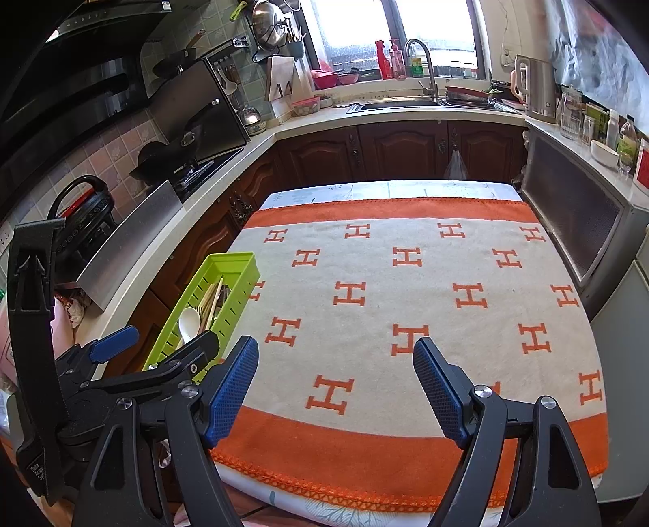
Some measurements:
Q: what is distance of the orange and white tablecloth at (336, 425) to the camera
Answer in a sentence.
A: The orange and white tablecloth at (336, 425) has a depth from the camera of 24.2 cm.
